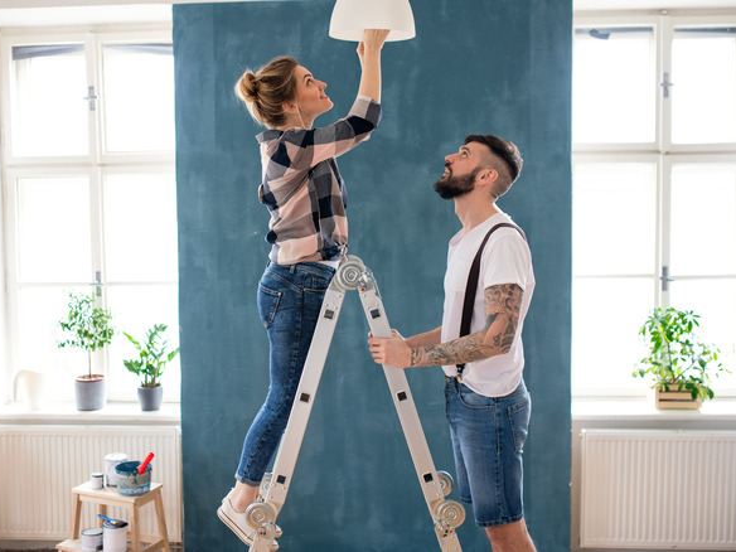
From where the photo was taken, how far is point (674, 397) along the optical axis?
12.8ft

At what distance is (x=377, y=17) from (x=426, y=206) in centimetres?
143

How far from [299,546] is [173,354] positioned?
1.16m

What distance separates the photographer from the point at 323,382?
3558mm

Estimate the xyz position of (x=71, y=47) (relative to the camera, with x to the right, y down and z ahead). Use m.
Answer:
(-1.62, -1.25, 4.06)

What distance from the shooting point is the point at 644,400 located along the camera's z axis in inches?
161

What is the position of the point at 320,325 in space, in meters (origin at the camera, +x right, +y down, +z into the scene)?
(-0.15, 0.15, 2.31)

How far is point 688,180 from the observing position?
414 centimetres

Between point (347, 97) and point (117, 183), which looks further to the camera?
point (117, 183)

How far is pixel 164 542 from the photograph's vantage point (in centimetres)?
344

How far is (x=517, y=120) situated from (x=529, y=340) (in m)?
1.02

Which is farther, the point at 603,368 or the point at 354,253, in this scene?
the point at 603,368

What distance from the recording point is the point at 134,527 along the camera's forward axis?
3288 millimetres

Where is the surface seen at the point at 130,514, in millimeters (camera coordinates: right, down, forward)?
(-1194, 1201, 3745)

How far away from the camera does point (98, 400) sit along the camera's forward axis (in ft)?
12.7

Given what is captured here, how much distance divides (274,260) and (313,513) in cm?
161

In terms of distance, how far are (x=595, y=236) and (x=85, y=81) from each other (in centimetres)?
290

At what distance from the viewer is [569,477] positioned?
3.60 meters

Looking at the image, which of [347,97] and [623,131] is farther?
[623,131]

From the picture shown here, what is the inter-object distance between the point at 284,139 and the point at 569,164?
1.66 meters

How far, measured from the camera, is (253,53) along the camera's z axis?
347 centimetres
